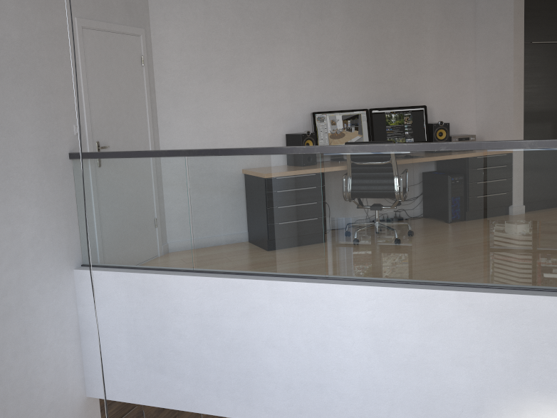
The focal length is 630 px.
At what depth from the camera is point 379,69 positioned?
6933 mm

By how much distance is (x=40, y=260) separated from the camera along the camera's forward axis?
14.9ft

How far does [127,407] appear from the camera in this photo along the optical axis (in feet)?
18.4

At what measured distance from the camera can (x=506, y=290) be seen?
3836 mm

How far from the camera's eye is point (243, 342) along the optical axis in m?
4.46

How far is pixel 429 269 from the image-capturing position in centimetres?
401

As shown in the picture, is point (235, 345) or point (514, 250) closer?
point (514, 250)

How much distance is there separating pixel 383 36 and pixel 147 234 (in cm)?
369

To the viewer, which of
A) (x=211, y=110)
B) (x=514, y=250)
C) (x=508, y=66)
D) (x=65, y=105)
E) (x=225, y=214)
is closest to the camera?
(x=514, y=250)

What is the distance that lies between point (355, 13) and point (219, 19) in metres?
1.54

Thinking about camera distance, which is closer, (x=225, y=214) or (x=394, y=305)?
(x=394, y=305)

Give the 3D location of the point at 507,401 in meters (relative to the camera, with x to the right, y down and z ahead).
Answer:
(1.39, 1.17, 3.87)

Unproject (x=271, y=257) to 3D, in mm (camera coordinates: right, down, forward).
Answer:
(-52, 336, 4389)

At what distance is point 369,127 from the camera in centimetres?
683

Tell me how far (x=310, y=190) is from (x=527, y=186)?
1338 millimetres

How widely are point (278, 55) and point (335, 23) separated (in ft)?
2.48

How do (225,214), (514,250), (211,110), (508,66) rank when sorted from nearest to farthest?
(514,250) < (225,214) < (211,110) < (508,66)

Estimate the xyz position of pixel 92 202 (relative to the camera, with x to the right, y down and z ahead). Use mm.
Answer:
(-1429, -50, 4848)

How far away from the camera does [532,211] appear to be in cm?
373

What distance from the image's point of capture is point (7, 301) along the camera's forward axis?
168 inches

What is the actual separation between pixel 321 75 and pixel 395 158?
2914 mm

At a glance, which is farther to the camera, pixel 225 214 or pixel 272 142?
pixel 272 142

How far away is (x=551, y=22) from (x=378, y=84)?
2.08m
